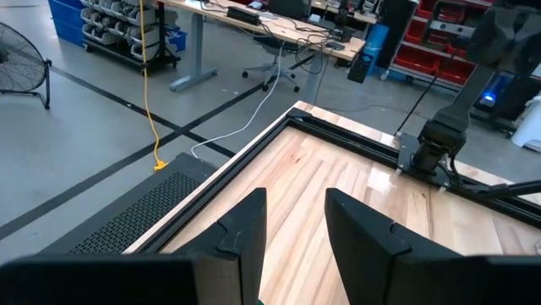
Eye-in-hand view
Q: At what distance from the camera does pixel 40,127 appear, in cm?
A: 183.9cm.
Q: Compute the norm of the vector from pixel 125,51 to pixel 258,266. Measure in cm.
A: My estimate is 328.5cm.
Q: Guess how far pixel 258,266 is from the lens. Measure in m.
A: I'd estimate 0.087m.
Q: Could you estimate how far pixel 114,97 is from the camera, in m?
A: Depth: 2.334m.
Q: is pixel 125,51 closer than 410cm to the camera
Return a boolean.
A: True
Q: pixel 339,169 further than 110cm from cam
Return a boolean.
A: False
